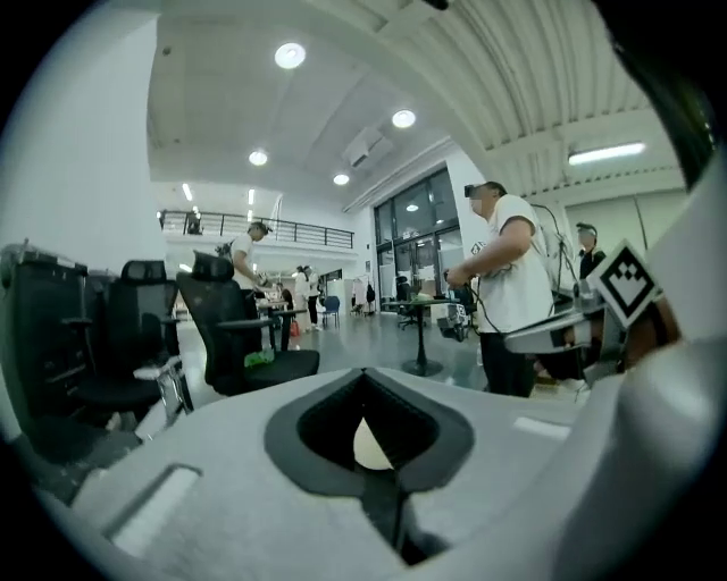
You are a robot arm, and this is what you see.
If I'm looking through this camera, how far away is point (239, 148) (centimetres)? Its depth is about 348.3 cm.
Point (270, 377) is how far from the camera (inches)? Somewhere near 26.7 in.
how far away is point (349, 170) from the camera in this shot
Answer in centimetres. Depth: 541.9 cm.
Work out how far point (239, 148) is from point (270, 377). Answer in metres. Approximately 6.154 m.
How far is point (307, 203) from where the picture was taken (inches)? Depth: 240.2 in.
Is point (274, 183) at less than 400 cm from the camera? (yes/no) no
